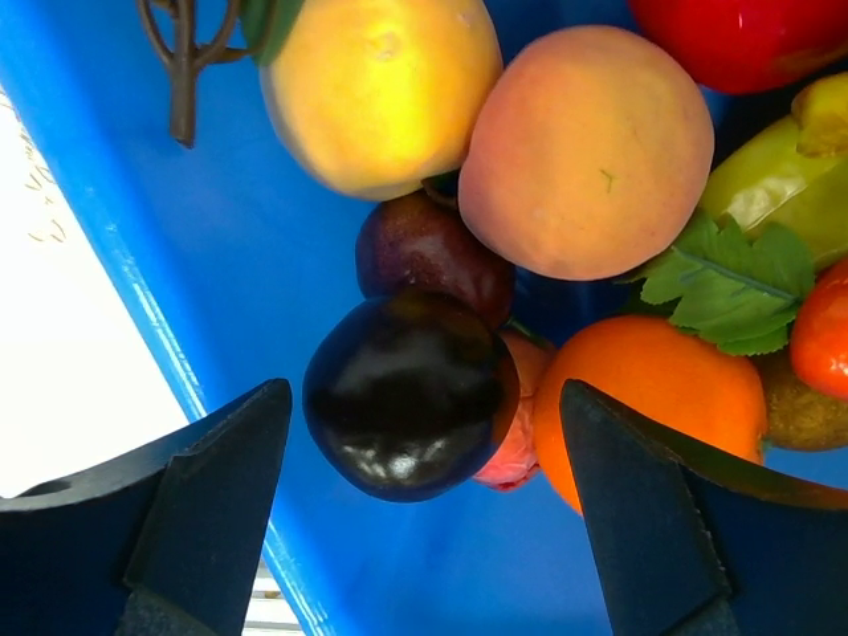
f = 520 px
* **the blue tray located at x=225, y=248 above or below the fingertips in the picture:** above
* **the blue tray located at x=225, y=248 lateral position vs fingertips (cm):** 6 to the left
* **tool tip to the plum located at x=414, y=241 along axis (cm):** 5
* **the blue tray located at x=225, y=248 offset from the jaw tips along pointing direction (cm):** 4
